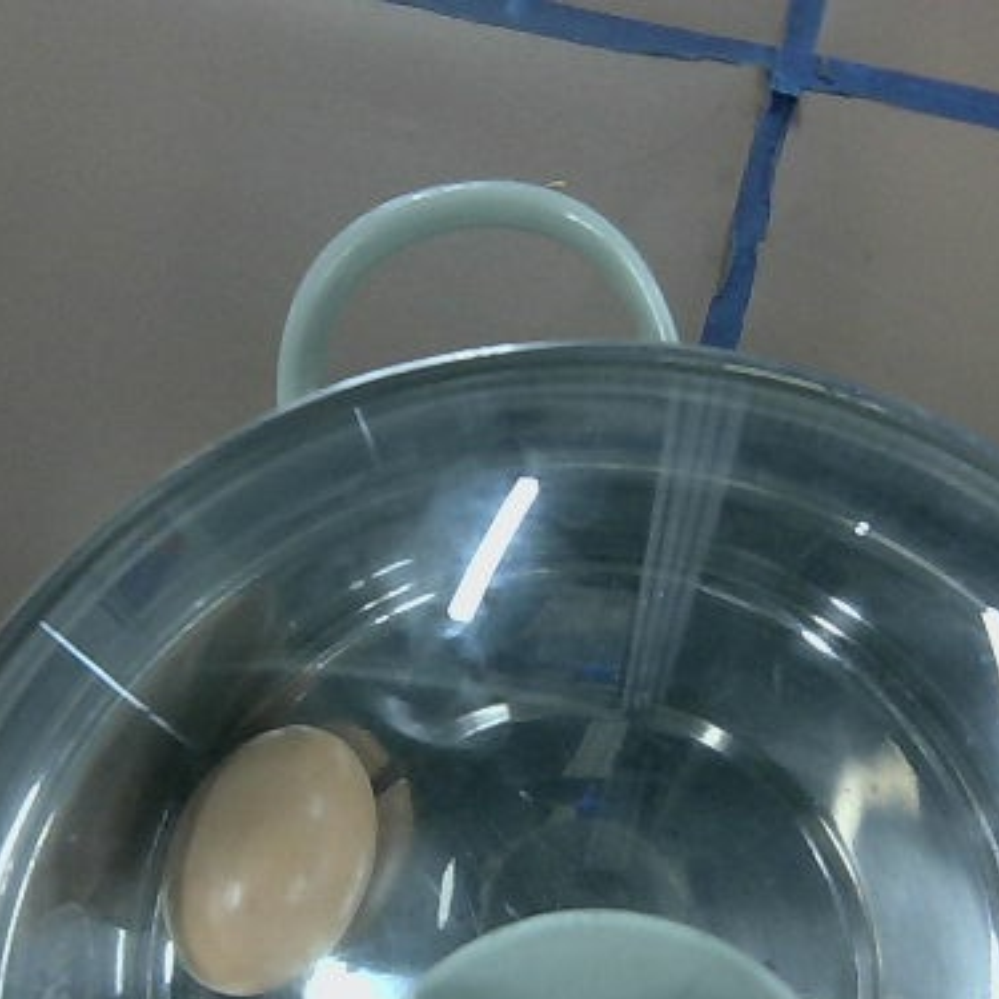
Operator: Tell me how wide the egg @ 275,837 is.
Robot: about 40 millimeters
